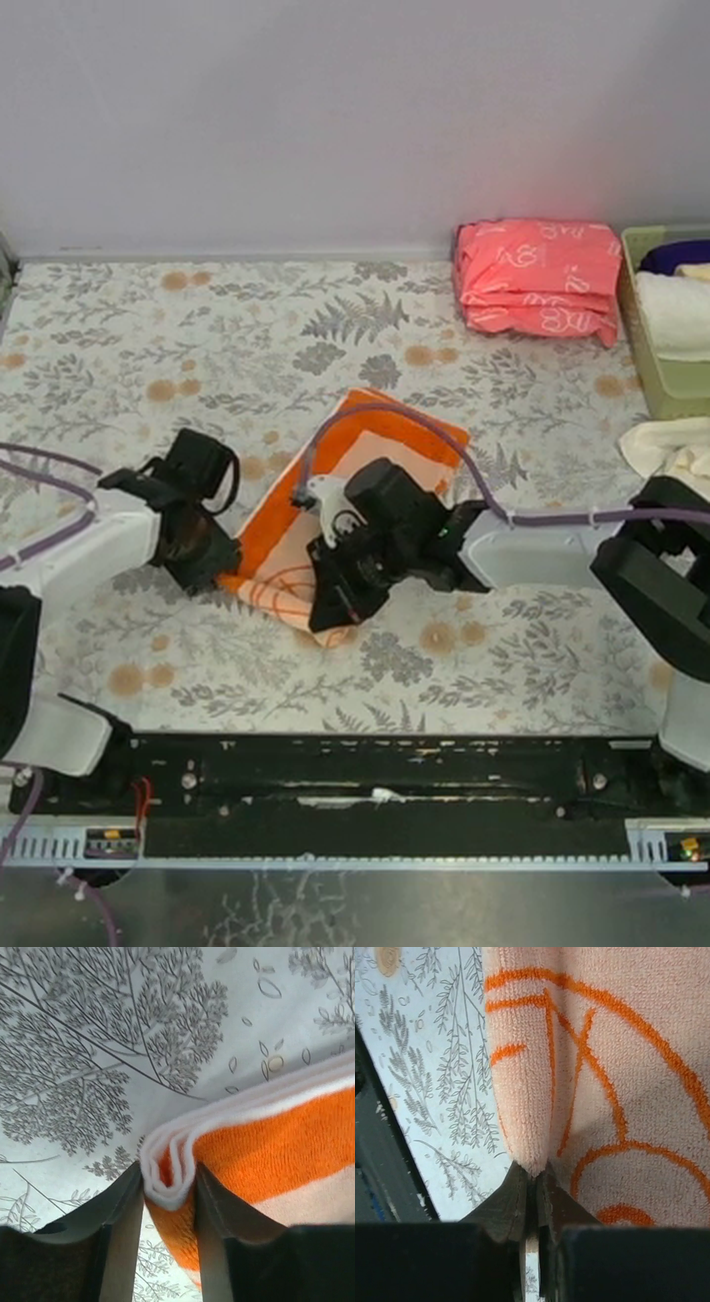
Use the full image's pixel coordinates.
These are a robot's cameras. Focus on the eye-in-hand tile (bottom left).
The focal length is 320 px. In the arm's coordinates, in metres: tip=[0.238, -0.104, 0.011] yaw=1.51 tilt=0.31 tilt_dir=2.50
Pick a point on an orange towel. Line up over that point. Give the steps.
Orange towel: at (339, 1106)
Spot straight below the gripper: (168, 1169)
Gap right in the image: about 0.072 m
Gap up in the image: about 0.032 m
Image right, in the arm's axes = (cos(yaw), sin(yaw)) = (cos(1.51), sin(1.51)) = (0.061, 0.998)
Image up, in the arm's axes = (-sin(yaw), cos(yaw)) = (-0.998, 0.061)
Move = gap right * image right + gap up * image up = 0.072 * (0.061, 0.998) + 0.032 * (-0.998, 0.061) = (-0.028, 0.074) m
New position = tip + move = (0.238, -0.104) + (-0.028, 0.074) = (0.210, -0.030) m
Length of the move = sqrt((-0.028)^2 + 0.074^2) = 0.079 m
Lined up to begin with (within 0.02 m)? 0.079 >= 0.02, so no
